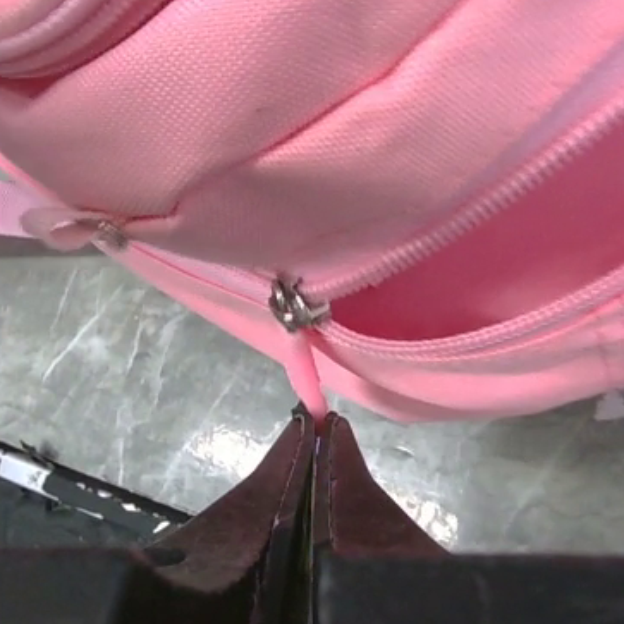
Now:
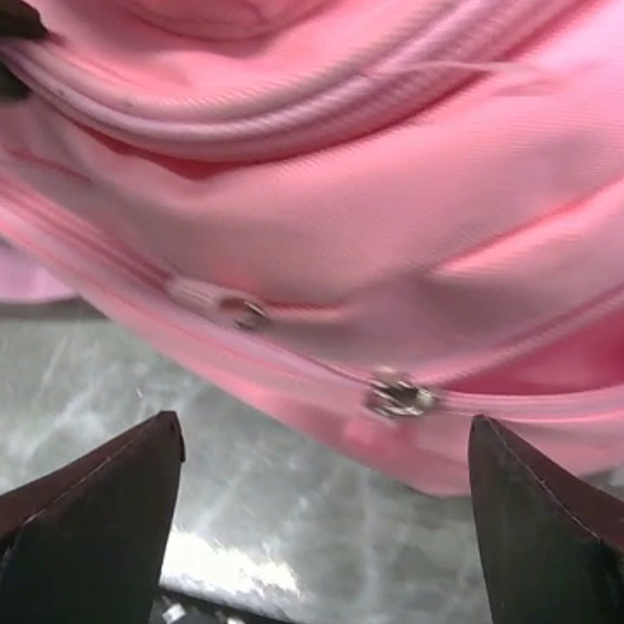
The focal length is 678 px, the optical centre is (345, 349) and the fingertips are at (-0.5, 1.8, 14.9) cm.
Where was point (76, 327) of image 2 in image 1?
[85, 258]
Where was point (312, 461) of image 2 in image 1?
[286, 385]
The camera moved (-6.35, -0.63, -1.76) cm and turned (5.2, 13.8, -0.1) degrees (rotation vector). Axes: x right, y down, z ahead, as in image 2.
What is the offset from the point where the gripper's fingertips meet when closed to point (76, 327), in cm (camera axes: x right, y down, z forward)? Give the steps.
Same point in image 1: (85, 258)
Lens distortion: small
Corrected for the turn = (85, 258) rotated by (-5.2, -13.8, 0.1) degrees = (-122, 312)
Disparity in x = -122 - 76 = -198 px
Pixels from centre = -122 - 345 = -467 px
Depth = (focal length × move right - pixels from centre × move ahead) / disparity = (678 × (-6.35) - (-467) × (-1.76)) / (-198) = (-4305.3 - 821.92) / (-198) = -5127.22 / (-198) = 25.9 cm
Right of the camera = (x - centre x) × depth / focal length = (76 - 345) × 25.9 / 678 = -10.3 cm
Down from the camera = (y - centre y) × depth / focal length = (327 - 349) × 25.9 / 678 = -0.8 cm
Offset = (right, down, depth) - fingertips = (-10.3, -0.8, 25.9) - (-0.5, 1.8, 14.9) = (-9.8, -2.6, 11.0) cm
Between the fingers? no
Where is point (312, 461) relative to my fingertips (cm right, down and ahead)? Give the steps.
Same point in image 1: (286, 385)
Lens distortion: small
Corrected for the turn = (286, 385) rotated by (-5.2, -13.8, 0.1) degrees = (113, 451)
Disparity in x = 113 - 312 = -199 px
Pixels from centre = 113 - 345 = -232 px
Depth = (focal length × move right - pixels from centre × move ahead) / disparity = (678 × (-6.35) - (-232) × (-1.76)) / (-199) = (-4305.3 - 408.32) / (-199) = -4713.62 / (-199) = 23.7 cm
Right of the camera = (x - centre x) × depth / focal length = (312 - 345) × 23.7 / 678 = -1.2 cm
Down from the camera = (y - centre y) × depth / focal length = (461 - 349) × 23.7 / 678 = 3.9 cm
Offset = (right, down, depth) - fingertips = (-1.2, 3.9, 23.7) - (-0.5, 1.8, 14.9) = (-0.7, 2.1, 8.8) cm
Between the fingers? no
